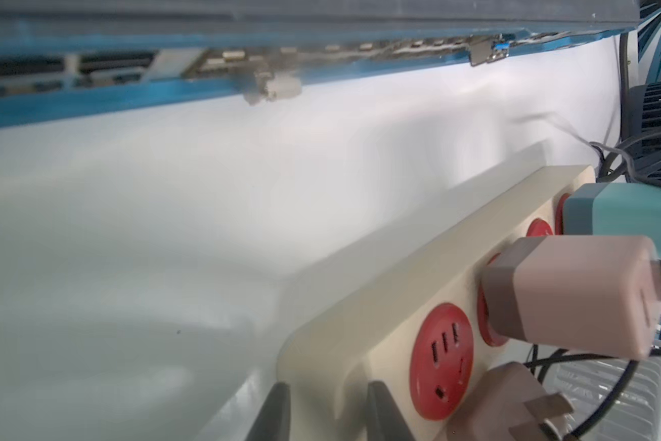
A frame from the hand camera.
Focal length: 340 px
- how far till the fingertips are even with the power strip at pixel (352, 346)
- 9 mm.
